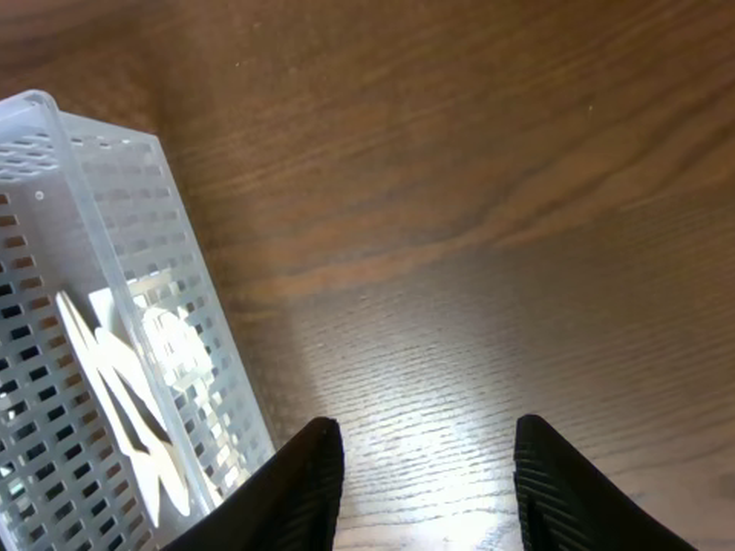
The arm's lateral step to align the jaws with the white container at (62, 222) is 231mm to the left.
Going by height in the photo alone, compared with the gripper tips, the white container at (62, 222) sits higher.
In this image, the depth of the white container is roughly 315mm.
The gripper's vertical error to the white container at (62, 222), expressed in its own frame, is 30mm down.
